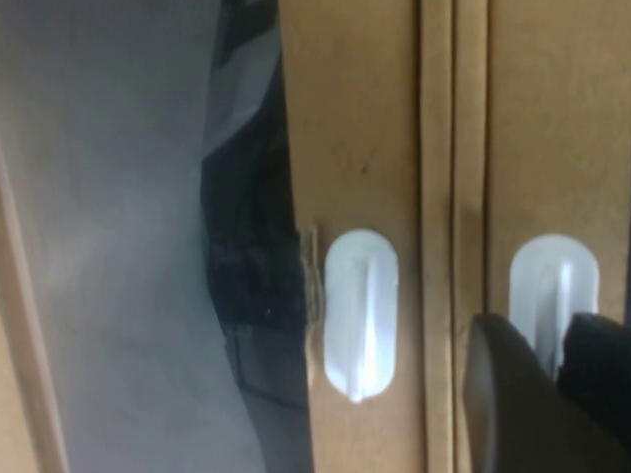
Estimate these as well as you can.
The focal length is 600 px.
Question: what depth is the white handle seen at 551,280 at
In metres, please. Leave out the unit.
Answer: 0.110

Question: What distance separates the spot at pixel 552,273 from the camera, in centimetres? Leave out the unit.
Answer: 11.0

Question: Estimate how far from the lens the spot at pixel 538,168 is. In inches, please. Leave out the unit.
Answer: 4.2

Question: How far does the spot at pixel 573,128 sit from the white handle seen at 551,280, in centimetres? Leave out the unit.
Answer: 2.7

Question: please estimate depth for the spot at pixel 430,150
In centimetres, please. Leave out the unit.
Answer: 11.1

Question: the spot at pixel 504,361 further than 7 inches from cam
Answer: No

